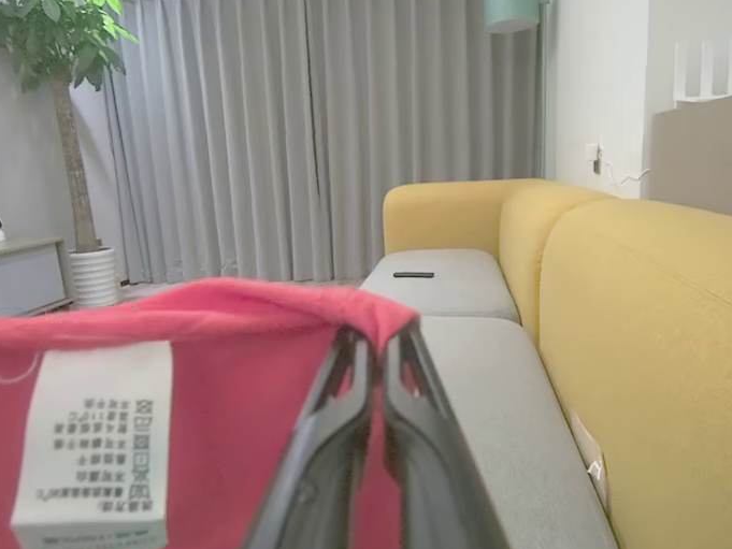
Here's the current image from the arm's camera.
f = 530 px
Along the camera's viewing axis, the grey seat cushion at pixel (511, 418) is 0.87 metres out.
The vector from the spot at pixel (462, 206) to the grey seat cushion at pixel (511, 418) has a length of 1.91 metres.
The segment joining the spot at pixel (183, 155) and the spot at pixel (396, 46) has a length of 1.67 metres.
